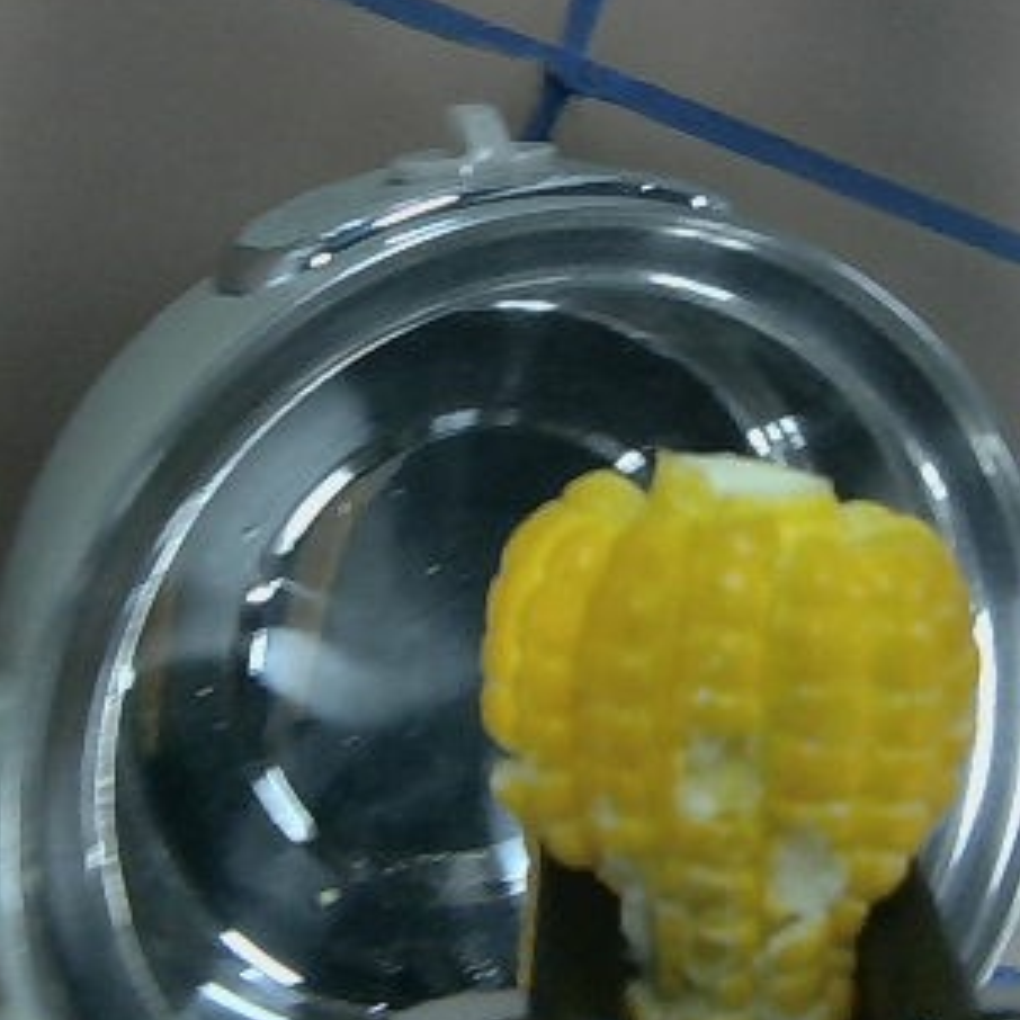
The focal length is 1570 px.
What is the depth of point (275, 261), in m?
0.32
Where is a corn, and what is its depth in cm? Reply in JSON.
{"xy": [731, 653], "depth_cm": 13.8}
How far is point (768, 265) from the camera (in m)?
0.35
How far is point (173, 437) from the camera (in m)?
0.29
